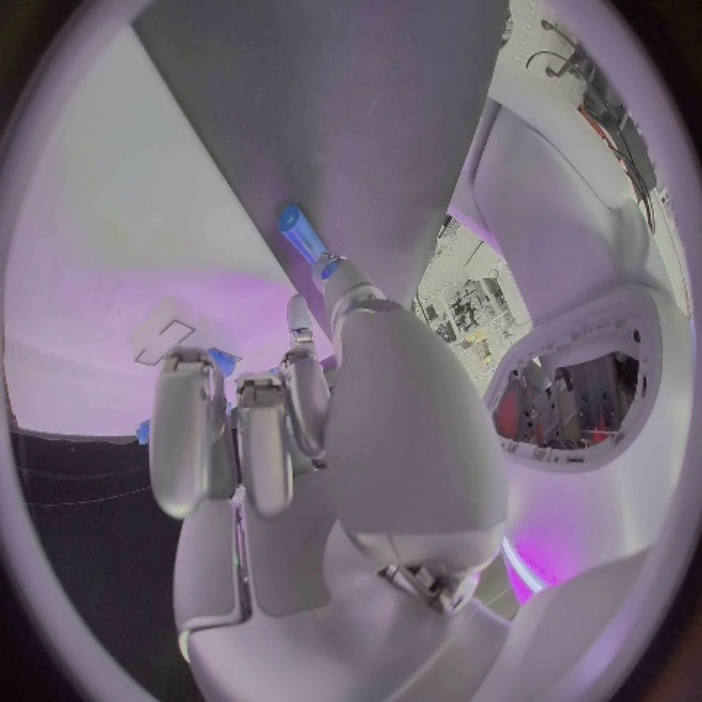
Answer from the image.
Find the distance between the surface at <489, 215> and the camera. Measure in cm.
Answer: 18.1 cm
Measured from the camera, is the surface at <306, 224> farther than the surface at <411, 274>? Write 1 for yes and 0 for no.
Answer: 0
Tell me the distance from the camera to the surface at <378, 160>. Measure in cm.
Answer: 8.9 cm
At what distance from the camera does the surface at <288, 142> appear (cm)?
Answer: 6.5 cm
